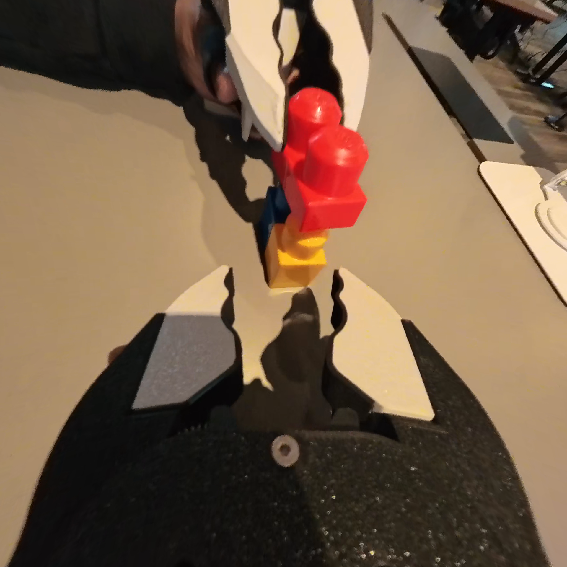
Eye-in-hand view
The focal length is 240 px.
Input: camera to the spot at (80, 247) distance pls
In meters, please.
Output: 0.157 m
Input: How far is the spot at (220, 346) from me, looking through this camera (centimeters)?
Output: 7.6 cm
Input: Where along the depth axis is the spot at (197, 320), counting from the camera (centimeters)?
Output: 8.6 cm
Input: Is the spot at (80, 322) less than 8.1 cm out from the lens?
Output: No
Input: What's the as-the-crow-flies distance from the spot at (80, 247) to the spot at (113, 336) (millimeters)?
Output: 67 mm
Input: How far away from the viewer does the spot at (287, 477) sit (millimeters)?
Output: 45 mm
